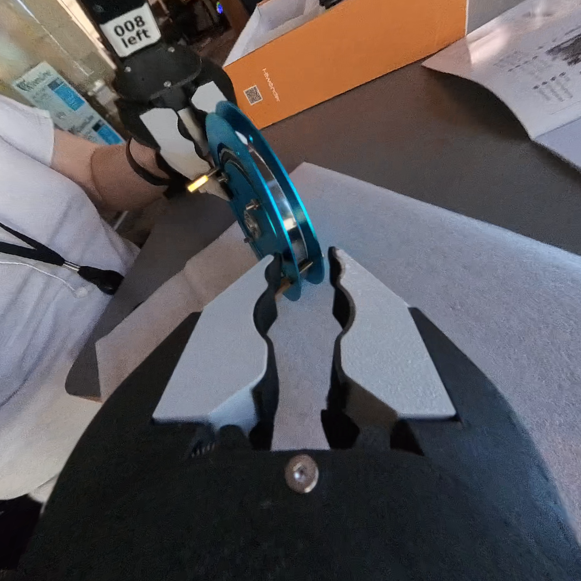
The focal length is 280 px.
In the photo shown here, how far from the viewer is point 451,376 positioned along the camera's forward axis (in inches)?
2.78

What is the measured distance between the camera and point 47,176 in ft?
1.107

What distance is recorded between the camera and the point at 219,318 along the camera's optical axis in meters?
0.094

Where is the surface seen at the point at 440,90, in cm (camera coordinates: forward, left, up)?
(26.6, -15.3, 20.4)

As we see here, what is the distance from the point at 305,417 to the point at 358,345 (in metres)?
0.094

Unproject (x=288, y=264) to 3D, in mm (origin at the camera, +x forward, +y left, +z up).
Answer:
(155, 0, 15)

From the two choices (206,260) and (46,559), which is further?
(206,260)

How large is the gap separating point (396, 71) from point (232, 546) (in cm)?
44.4

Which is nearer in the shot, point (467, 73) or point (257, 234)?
point (257, 234)

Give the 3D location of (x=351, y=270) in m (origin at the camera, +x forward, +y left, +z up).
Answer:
(0.114, -0.026, 0.009)

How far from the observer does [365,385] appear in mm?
70

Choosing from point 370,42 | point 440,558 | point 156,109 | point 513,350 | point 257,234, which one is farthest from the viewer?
point 370,42

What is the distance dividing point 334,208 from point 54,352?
1.021 ft

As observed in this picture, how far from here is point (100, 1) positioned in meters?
0.190

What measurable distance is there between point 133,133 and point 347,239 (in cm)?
18.3

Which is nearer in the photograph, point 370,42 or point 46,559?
point 46,559

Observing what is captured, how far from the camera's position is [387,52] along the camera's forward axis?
0.313 meters

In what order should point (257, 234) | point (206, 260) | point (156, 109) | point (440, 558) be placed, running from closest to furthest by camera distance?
point (440, 558)
point (257, 234)
point (156, 109)
point (206, 260)

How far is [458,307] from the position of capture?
0.487ft

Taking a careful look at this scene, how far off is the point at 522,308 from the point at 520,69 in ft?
0.687

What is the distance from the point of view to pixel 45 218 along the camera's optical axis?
12.41 inches

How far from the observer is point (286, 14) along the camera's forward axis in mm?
516
